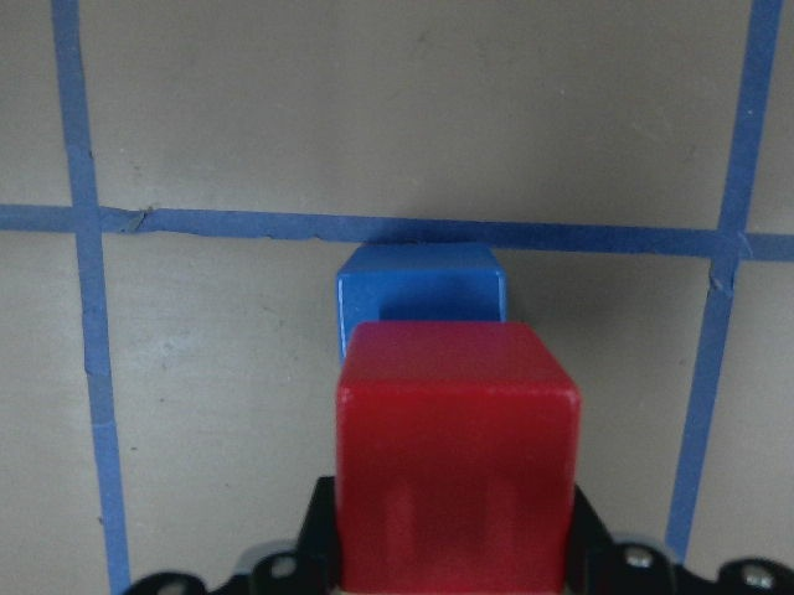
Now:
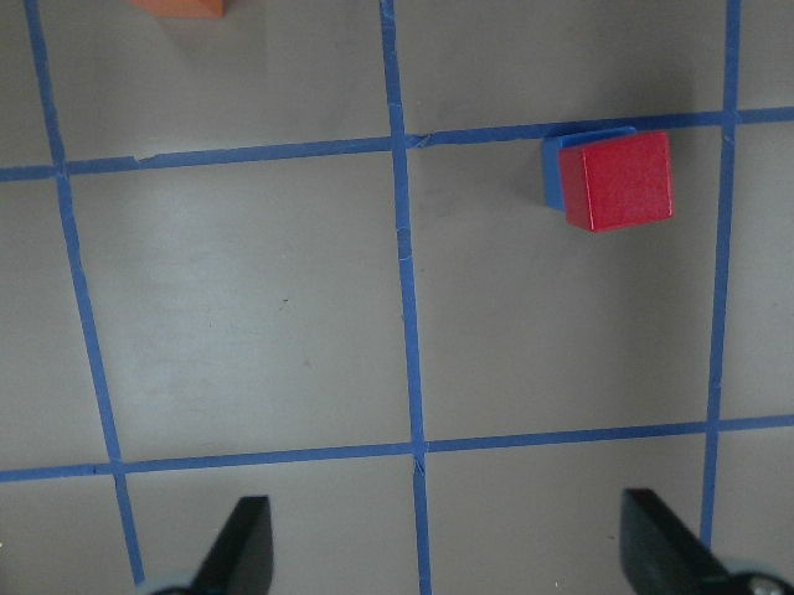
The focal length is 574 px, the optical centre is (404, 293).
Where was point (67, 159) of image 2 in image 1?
out of view
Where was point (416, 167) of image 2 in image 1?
[119, 269]
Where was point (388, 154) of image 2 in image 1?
[69, 237]
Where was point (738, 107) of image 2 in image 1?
[750, 227]
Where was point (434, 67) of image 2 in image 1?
[152, 85]
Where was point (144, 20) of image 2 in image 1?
out of view
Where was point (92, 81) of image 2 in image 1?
out of view
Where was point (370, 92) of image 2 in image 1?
[31, 120]
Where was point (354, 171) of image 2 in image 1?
[7, 262]
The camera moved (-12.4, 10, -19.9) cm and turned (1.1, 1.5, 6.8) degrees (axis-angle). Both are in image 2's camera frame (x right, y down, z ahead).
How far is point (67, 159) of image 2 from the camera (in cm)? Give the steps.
Match in image 1: out of view, so can't triangulate
Depth by eye ≈ 41.3 cm
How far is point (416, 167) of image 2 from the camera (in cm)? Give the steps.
Match in image 1: (119, 269)
Lens distortion: small
Without the rotation = (119, 269) rotated by (-1.1, -1.5, -6.8) degrees = (100, 315)
Disparity in x = 100 − 416 = -316 px
Pixels from centre = 100 − 404 = -304 px
Depth = (focal length × move right − pixels from centre × move ahead) / disparity = (574 × (-12.4) − (-304) × (-19.9)) / (-316) = (-7117.6 − 6049.6) / (-316) = -13167.2 / (-316) = 41.7 cm
